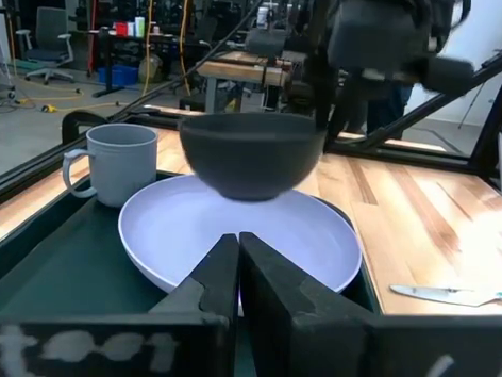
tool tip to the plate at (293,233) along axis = 28.5 cm
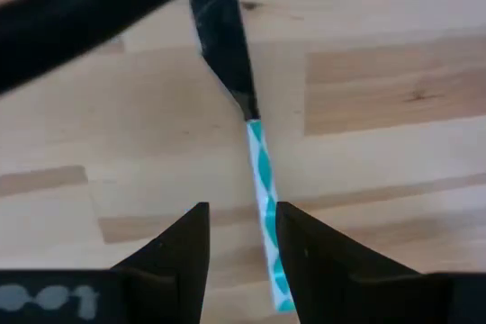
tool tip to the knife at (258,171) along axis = 3.8 cm
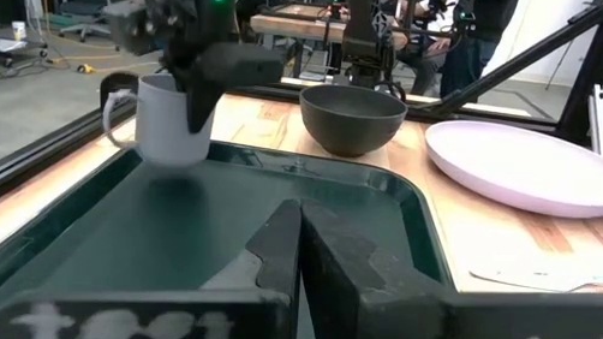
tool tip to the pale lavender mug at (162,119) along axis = 29.2 cm
